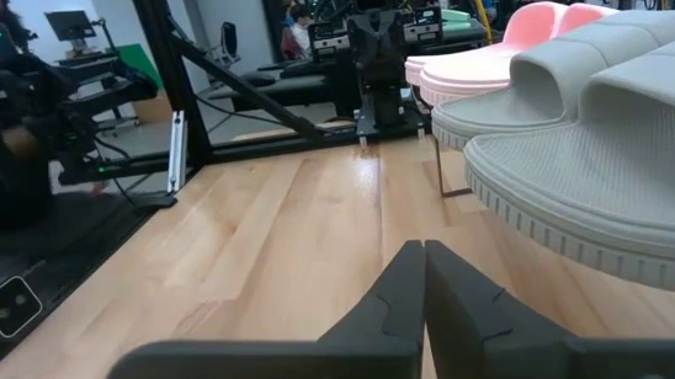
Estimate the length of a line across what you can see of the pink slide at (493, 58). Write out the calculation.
True size: about 15.3 cm
Edge pixels: (423, 99), (587, 5)
Size in pixels = sqrt((587 - 423)^2 + (99 - 5)^2) = 189 px
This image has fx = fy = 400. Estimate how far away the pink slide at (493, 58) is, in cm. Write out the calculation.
Depth = focal length * true size / size in pixels = 400 * 15.3 / 189 = 32.4 cm
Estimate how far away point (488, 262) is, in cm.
37.3
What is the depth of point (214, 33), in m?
5.072
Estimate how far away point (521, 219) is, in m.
0.131
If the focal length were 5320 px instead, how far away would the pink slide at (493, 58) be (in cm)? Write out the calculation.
Depth = focal length * true size / size in pixels = 5320 * 15.3 / 189 = 430.7 cm
